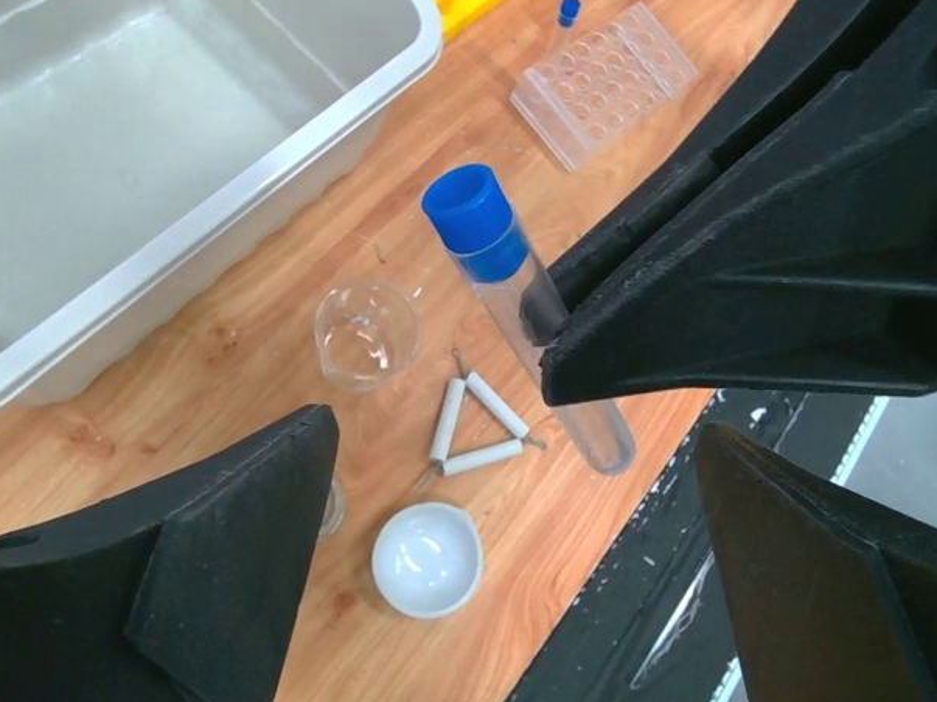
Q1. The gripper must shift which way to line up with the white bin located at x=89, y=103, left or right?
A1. left

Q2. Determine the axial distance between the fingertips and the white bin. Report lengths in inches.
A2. around 11.3 in

